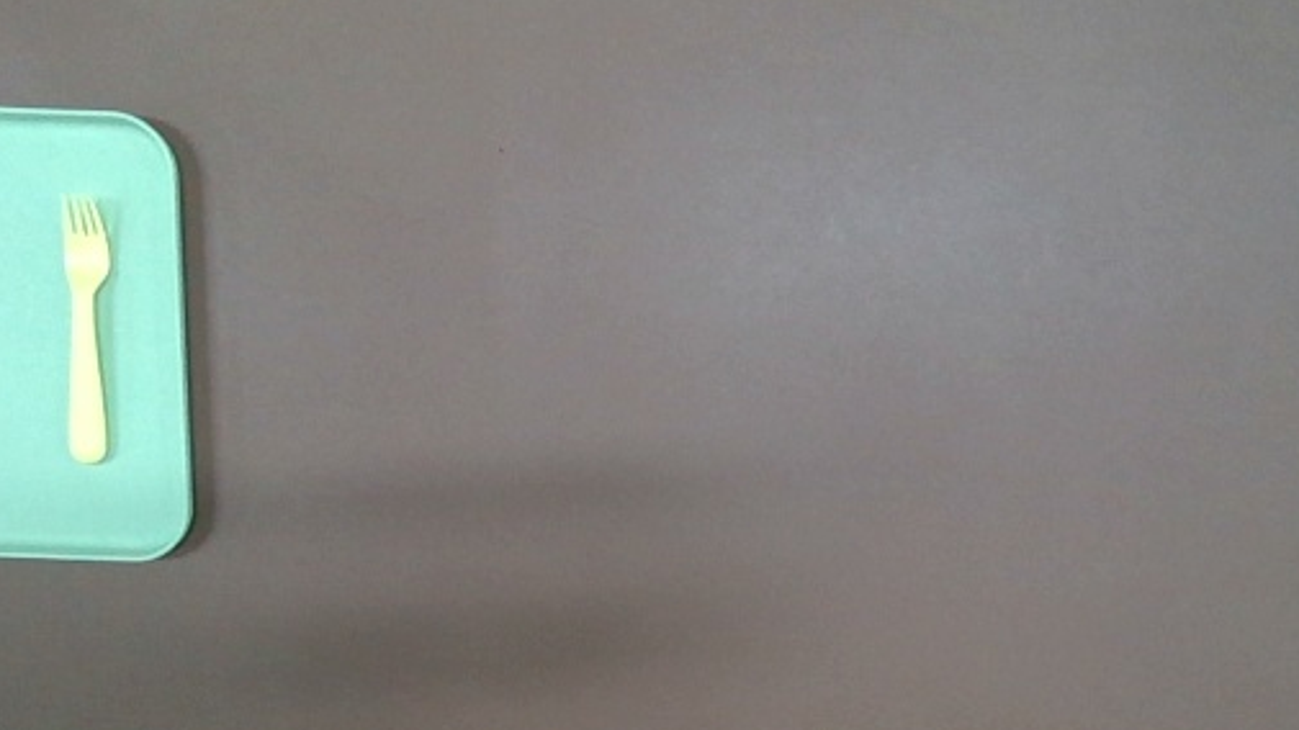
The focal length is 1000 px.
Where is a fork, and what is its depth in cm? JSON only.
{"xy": [83, 224], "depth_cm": 58.7}
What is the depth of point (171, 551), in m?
0.62
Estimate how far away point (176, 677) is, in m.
0.64
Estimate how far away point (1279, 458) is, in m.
0.60
